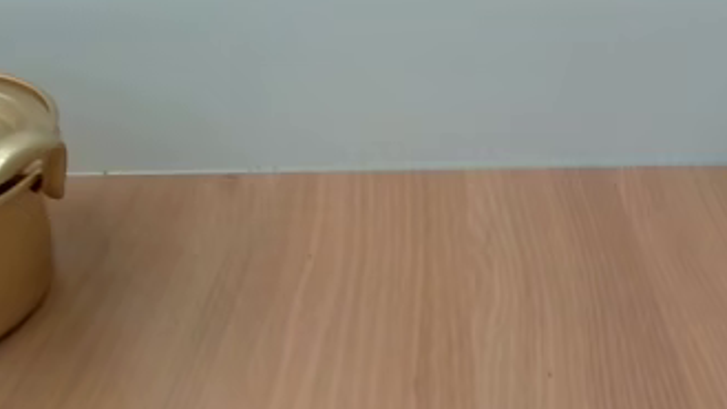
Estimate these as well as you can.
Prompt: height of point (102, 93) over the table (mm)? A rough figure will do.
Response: about 49 mm

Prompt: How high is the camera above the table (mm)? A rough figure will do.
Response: about 220 mm

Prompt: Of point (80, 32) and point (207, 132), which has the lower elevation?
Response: point (207, 132)

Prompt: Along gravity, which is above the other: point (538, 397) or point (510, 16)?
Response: point (510, 16)

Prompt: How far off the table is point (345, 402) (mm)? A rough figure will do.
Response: about 0 mm

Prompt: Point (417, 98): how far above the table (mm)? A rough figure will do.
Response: about 42 mm

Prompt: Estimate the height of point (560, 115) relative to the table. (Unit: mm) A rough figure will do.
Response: about 31 mm

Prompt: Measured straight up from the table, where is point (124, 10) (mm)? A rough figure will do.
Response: about 92 mm

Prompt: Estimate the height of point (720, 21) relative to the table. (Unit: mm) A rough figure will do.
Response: about 82 mm

